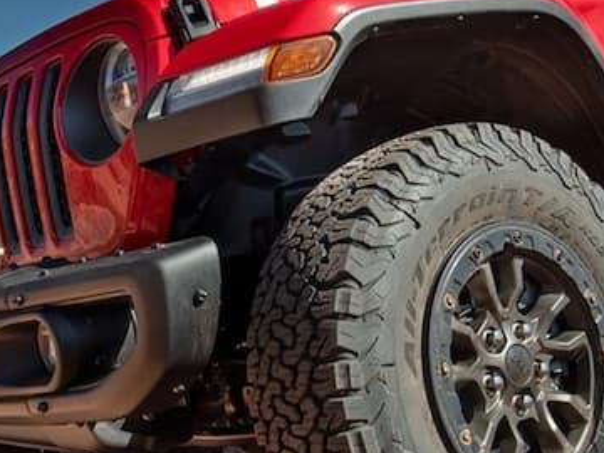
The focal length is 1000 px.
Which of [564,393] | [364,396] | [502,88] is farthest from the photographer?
[502,88]

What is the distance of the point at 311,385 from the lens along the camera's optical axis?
1.74 meters

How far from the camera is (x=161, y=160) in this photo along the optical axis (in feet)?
6.69

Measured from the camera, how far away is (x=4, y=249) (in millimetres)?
2595

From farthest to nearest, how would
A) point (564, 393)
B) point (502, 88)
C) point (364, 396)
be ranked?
point (502, 88)
point (564, 393)
point (364, 396)

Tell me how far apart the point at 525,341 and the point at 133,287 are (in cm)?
79

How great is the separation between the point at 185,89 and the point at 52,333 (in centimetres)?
50

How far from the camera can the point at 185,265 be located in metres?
1.78

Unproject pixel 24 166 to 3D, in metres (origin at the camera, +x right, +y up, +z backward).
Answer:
(-0.65, 0.15, -2.53)

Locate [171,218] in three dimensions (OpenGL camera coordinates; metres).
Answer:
(-0.26, 0.02, -2.12)

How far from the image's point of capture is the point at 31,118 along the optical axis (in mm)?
2464

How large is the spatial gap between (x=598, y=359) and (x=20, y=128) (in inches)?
58.1

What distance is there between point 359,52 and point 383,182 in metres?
0.41

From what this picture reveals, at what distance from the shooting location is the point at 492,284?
2005 millimetres

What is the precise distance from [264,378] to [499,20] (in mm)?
979

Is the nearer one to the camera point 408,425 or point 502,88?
point 408,425

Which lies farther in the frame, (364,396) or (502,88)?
(502,88)

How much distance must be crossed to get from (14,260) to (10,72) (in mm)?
464

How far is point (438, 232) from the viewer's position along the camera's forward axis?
1.92 m

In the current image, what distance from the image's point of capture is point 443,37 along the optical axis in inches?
88.9

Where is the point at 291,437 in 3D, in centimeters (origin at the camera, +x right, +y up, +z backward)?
(-1, -36, -177)

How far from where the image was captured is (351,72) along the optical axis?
2.28 metres

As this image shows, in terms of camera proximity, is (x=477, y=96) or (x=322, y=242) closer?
(x=322, y=242)
